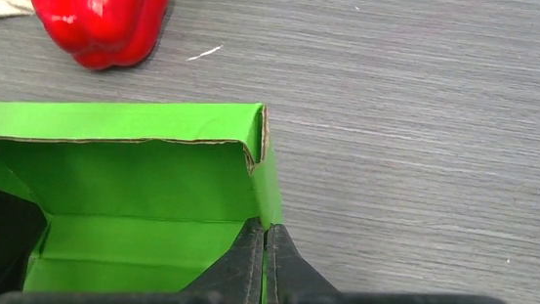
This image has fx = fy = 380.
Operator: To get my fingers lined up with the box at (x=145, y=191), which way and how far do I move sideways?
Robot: left 5.5 cm
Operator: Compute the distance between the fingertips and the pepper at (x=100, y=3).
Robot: 15.5 cm
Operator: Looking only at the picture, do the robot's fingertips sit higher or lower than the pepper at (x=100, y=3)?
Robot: lower
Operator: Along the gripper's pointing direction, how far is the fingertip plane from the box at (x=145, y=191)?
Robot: 2.8 cm
